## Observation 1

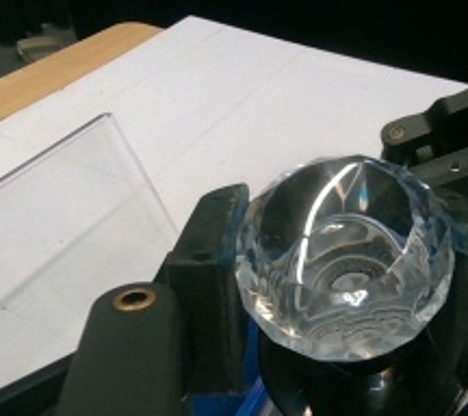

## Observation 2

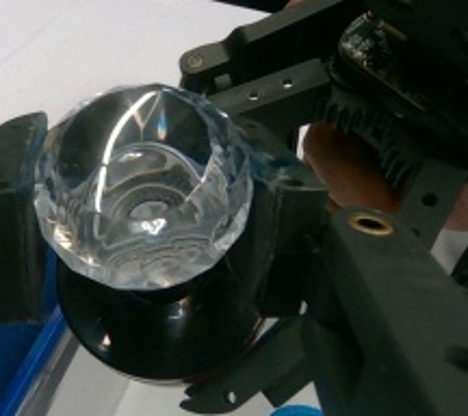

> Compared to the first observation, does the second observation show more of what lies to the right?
yes
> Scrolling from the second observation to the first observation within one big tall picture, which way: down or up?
up
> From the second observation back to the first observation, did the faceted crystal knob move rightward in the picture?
yes
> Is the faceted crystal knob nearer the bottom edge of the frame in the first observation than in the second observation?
yes
